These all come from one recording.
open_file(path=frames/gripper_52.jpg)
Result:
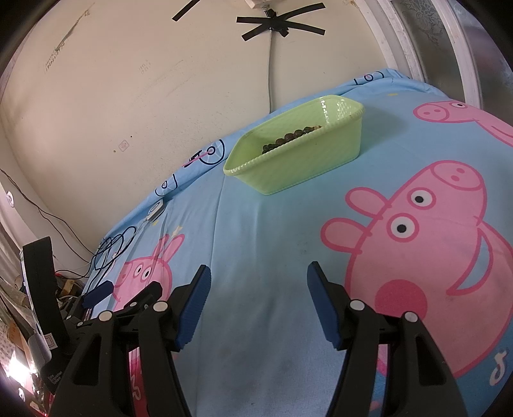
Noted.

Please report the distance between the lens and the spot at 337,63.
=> 0.340 meters
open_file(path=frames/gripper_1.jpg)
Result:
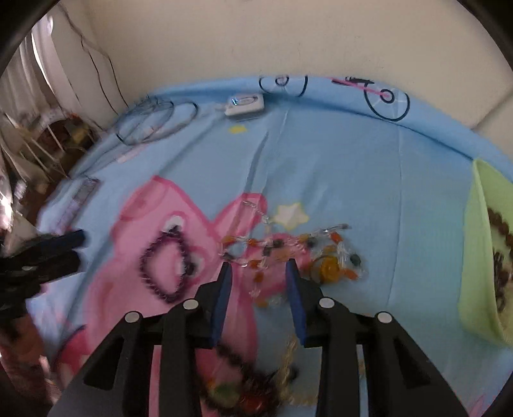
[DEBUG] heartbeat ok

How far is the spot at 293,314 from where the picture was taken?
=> 0.088 meters
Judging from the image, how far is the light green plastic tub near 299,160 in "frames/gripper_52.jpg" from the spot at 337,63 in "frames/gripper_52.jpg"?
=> 0.387 meters
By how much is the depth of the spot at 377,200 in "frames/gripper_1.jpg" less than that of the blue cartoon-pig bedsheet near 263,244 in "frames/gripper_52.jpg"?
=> 0.036 meters
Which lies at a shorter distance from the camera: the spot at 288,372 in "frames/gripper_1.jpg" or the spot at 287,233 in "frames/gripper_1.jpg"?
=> The spot at 288,372 in "frames/gripper_1.jpg"
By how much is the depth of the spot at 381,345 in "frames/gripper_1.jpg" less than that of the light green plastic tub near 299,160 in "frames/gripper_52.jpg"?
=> 0.140 meters
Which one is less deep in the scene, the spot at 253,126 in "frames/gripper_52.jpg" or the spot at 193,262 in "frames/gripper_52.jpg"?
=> The spot at 193,262 in "frames/gripper_52.jpg"
